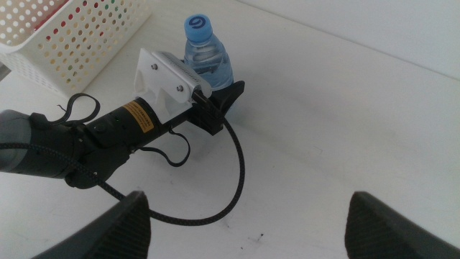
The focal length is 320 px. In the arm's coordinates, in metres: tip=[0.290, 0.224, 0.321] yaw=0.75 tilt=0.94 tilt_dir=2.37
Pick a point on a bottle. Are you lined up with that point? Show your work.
Bottle: pixel (208, 58)
Going straight down, the gripper lands: below the picture
Offset right in the picture ≈ -0.044 m
Offset up in the picture ≈ 0.264 m
Picture right, in the arm's axes = (cos(yaw), sin(yaw)) = (cos(0.75), sin(0.75)) = (0.732, 0.682)
Picture up, in the arm's axes = (-sin(yaw), cos(yaw)) = (-0.682, 0.732)
Move = offset right × picture right + offset up × picture up = -0.044 × (0.732, 0.682) + 0.264 × (-0.682, 0.732) = (-0.212, 0.163) m
Target = tip + move = (0.290, 0.224) + (-0.212, 0.163) = (0.078, 0.387) m
Distance to move = √((-0.212)² + 0.163²) = 0.267 m
Lined up (within 0.02 m)? 0.267 ≥ 0.02, so no
